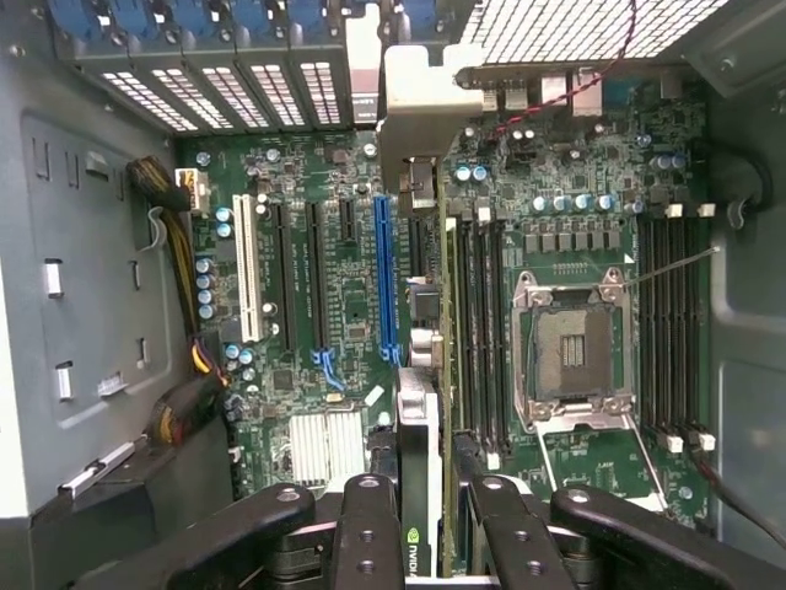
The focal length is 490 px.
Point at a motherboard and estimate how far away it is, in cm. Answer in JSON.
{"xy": [343, 307], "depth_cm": 29.9}
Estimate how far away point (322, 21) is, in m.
0.178
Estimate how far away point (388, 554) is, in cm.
7.7
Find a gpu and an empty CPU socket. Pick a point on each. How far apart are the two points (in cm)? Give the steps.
Gpu: at (419, 443), depth ≈ 13.3 cm
Empty CPU socket: at (571, 352), depth ≈ 30.6 cm
Offset across the image ≈ 10.7 cm
Depth offset = 30.6 - 13.3 = 17.3 cm
Straight-line distance = sqrt(offset across the image^2 + depth offset^2) = sqrt(10.7^2 + 17.3^2) = 20.3 cm
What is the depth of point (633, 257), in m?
0.304
